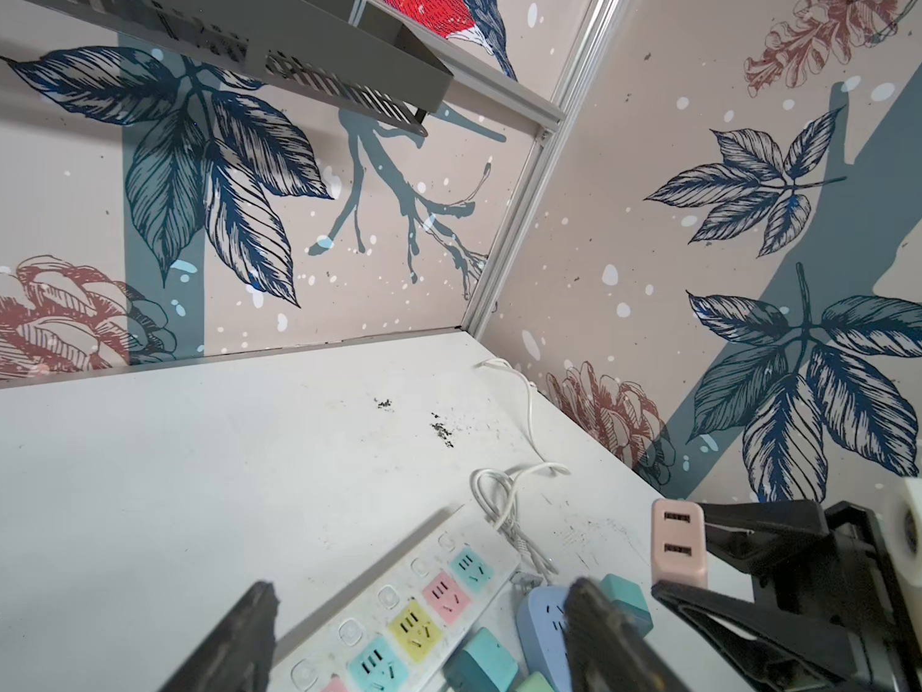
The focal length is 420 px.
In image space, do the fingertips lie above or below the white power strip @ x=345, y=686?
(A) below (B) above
B
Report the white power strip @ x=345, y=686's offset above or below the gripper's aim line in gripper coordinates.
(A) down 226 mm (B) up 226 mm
A
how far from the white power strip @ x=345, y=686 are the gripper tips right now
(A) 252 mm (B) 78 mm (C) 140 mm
A
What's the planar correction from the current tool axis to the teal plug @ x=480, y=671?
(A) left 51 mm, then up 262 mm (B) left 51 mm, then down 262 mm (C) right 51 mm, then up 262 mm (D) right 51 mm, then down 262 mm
D
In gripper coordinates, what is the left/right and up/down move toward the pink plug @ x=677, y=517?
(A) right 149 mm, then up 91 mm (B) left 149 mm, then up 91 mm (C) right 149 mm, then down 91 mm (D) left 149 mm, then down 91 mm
C
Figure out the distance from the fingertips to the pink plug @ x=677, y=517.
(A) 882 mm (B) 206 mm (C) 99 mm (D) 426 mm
B
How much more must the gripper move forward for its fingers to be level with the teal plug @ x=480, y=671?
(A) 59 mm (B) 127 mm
B
